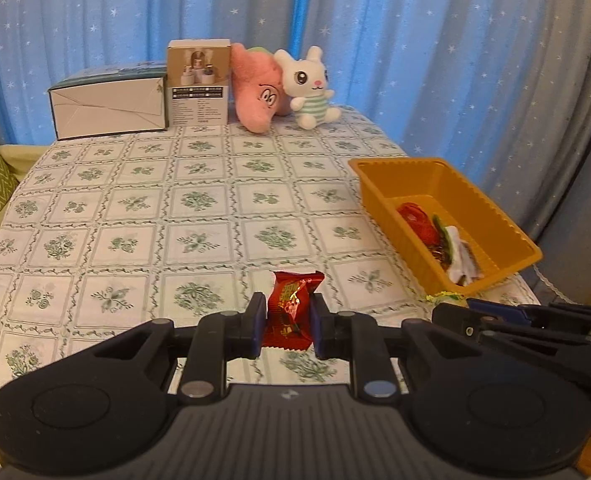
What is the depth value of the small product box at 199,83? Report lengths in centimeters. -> 57.4 cm
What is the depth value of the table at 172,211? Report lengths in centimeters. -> 42.3 cm
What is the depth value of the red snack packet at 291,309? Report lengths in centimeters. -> 13.7 cm
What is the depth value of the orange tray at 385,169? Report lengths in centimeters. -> 48.6 cm
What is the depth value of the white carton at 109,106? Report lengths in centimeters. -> 52.7 cm
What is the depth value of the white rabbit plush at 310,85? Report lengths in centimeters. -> 61.4 cm
